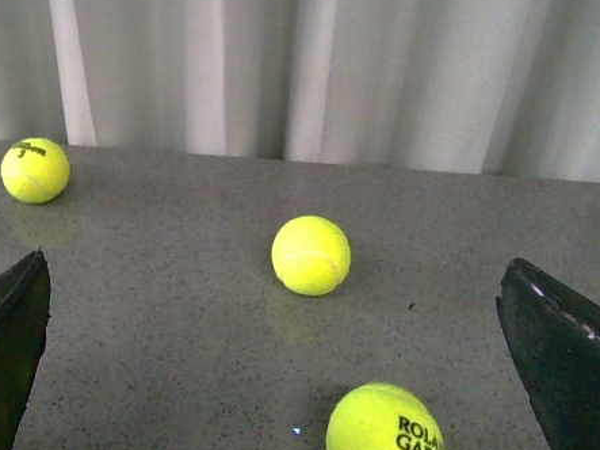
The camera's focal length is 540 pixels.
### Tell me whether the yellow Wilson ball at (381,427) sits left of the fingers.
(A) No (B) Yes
A

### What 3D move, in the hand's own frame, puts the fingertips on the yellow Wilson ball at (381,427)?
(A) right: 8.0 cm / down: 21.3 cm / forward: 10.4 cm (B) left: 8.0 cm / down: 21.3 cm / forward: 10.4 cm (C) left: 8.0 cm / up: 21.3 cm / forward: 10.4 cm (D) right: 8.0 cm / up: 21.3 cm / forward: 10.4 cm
A

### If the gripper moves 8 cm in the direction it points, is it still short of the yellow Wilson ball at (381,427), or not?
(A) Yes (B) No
A

